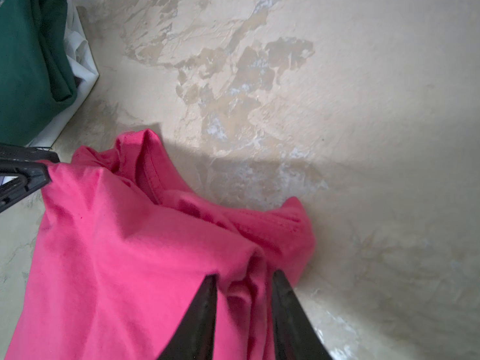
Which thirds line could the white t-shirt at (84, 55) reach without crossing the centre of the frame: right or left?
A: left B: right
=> A
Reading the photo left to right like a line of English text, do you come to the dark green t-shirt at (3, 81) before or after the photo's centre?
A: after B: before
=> B
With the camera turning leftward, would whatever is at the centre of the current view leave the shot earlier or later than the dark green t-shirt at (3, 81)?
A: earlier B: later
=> A
